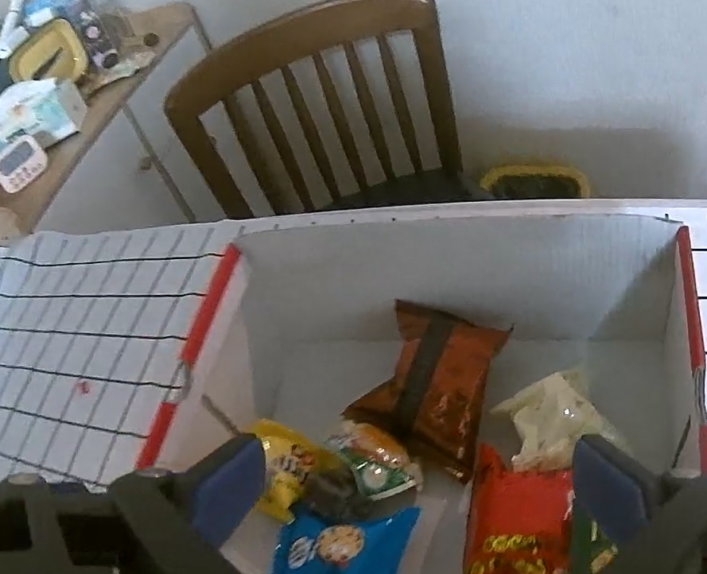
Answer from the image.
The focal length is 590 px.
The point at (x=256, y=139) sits 96.8 cm from the camera.
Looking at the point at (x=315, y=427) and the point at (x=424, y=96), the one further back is the point at (x=424, y=96).
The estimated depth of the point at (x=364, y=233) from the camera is 35.6 cm.
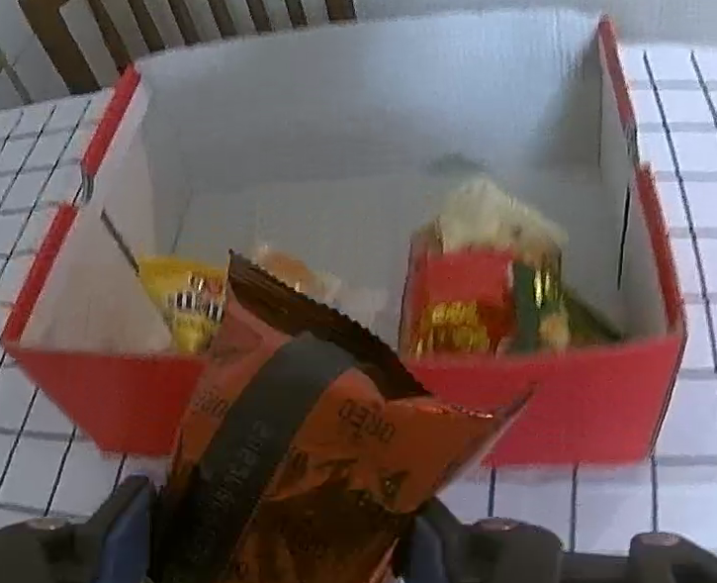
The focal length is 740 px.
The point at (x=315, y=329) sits 14.0 cm from the camera.
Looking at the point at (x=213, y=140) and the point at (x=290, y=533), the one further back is the point at (x=213, y=140).
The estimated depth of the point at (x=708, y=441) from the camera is 31.9 cm.
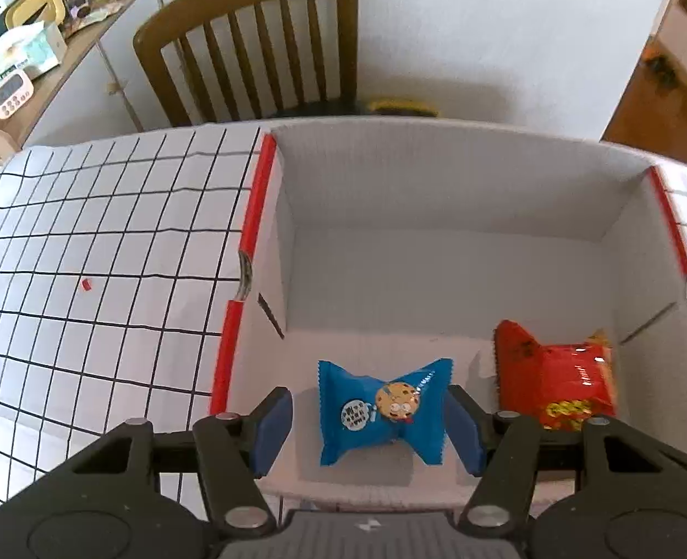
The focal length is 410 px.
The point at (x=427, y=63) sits 98.3 cm from the camera.
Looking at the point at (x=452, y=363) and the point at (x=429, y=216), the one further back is the point at (x=429, y=216).
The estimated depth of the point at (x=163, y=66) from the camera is 64.3 cm.
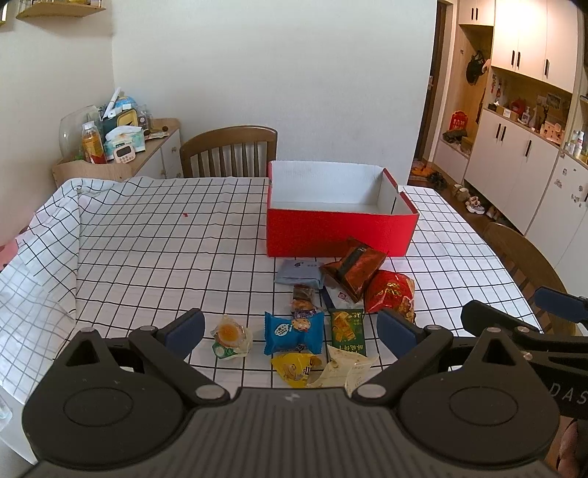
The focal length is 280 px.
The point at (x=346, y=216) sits 45.5 cm from the camera.
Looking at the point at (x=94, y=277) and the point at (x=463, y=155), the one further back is the point at (x=463, y=155).
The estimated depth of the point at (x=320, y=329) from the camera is 36.3 cm.
